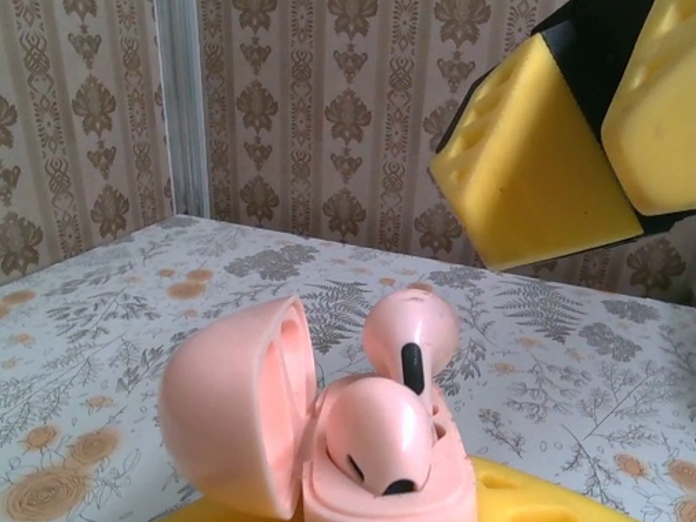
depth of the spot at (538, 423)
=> 393 millimetres
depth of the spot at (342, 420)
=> 62 millimetres
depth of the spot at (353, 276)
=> 633 millimetres
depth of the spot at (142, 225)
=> 808 millimetres
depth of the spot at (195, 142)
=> 834 millimetres
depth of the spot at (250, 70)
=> 777 millimetres
